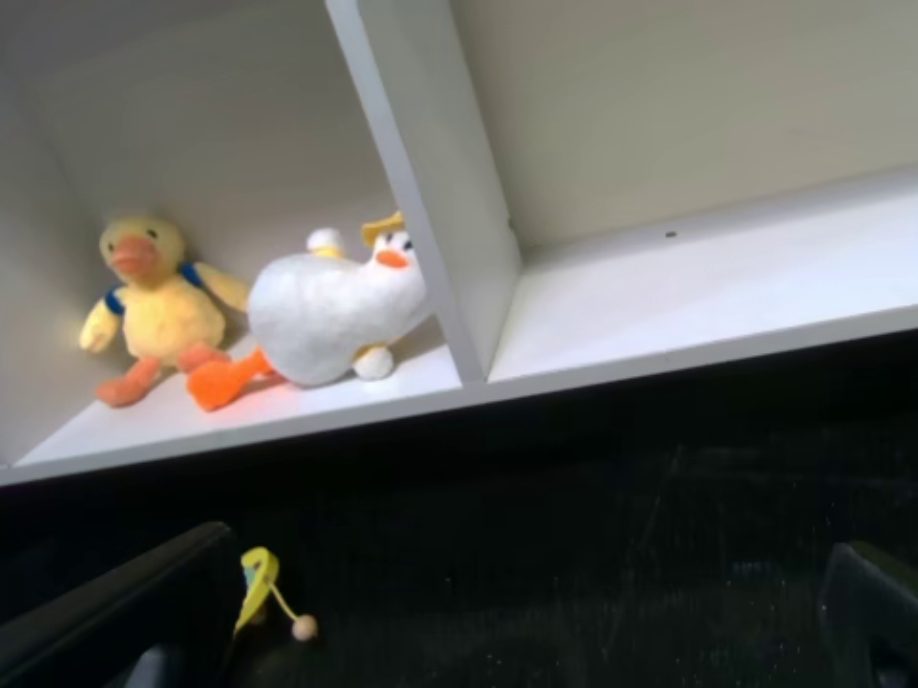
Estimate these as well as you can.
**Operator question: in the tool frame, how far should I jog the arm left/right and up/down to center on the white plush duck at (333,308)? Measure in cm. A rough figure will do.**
left: 12 centimetres and down: 7 centimetres

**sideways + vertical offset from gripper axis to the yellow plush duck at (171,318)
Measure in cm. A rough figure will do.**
left: 26 centimetres and down: 11 centimetres

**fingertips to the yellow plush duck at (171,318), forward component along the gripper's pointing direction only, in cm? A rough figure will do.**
31 centimetres

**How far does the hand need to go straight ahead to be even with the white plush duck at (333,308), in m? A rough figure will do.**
0.24 metres

